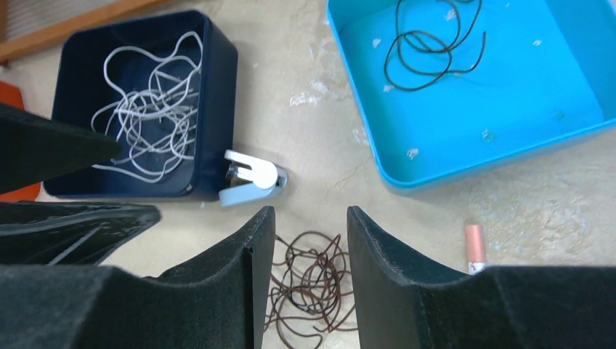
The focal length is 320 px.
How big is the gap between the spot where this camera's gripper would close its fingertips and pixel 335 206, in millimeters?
150

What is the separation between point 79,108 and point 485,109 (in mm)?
421

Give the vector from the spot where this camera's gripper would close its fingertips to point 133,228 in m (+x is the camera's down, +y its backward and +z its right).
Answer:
(0.013, -0.033, -0.104)

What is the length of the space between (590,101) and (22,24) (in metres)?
0.697

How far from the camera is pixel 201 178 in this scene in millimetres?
281

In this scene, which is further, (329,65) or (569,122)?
(329,65)

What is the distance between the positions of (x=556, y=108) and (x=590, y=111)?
0.077 feet

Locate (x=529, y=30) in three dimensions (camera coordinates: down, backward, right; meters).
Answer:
(-0.132, -0.275, 0.190)

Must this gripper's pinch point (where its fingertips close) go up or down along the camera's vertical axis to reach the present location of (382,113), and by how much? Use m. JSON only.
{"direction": "up", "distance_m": 0.077}

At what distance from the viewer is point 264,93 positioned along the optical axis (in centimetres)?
33.7

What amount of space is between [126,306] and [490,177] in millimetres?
288

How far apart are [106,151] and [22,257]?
91mm

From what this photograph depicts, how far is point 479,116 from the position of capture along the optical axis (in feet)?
0.903

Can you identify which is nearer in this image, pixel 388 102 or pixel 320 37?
pixel 388 102

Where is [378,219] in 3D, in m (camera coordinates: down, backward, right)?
(0.036, -0.286, 0.059)

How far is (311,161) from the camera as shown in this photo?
1.020ft

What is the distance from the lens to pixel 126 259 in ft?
1.147

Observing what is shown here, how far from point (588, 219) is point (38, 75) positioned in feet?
2.132

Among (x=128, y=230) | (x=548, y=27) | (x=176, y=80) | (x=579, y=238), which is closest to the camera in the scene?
(x=128, y=230)

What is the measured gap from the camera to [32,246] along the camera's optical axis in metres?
0.142

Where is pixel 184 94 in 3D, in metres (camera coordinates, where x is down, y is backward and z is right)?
(-0.092, -0.343, -0.141)

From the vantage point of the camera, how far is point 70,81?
34.3 cm

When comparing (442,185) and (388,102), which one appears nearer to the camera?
(442,185)

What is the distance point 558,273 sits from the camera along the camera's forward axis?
34mm

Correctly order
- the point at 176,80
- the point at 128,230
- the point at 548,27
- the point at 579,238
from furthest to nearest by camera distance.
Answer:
the point at 176,80 → the point at 548,27 → the point at 579,238 → the point at 128,230

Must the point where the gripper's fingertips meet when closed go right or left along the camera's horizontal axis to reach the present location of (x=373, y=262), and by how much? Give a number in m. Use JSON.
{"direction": "right", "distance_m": 0.018}

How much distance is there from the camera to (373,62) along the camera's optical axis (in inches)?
12.11
